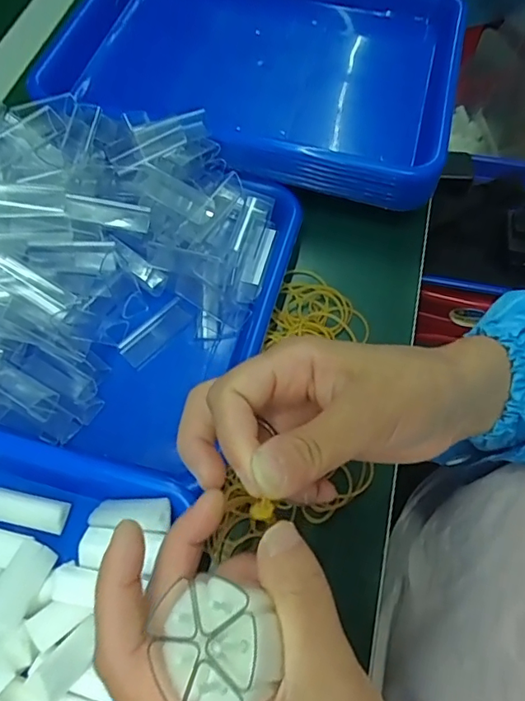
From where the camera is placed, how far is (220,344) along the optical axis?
36.9cm

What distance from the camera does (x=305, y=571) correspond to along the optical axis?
182 millimetres

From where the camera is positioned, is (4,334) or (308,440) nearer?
(308,440)

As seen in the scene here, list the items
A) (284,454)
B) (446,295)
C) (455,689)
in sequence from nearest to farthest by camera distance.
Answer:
(284,454)
(455,689)
(446,295)

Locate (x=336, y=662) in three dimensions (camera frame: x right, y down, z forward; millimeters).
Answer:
(24, 102, 172)

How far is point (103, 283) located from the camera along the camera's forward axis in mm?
360

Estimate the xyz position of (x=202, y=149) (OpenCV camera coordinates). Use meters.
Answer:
(-0.044, -0.149, 0.384)

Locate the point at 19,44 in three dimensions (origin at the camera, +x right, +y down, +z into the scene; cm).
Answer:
(-39.6, -49.9, 84.7)

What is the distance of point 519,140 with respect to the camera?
101.9 cm

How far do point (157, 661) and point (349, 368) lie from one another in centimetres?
12.8

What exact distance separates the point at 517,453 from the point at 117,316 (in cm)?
26.6

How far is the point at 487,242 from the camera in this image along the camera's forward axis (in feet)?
2.42

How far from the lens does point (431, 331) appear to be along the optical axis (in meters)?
0.77

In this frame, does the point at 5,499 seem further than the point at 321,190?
No

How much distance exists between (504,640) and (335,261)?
0.984 ft

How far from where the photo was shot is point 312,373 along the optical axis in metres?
0.23

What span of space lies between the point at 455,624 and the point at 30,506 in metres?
0.24

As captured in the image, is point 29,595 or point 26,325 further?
point 26,325

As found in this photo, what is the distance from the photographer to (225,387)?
21.1 cm

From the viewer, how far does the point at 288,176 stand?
39.8 cm

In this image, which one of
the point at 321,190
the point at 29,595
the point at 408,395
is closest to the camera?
the point at 408,395

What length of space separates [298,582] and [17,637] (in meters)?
0.17

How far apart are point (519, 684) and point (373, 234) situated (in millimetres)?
311
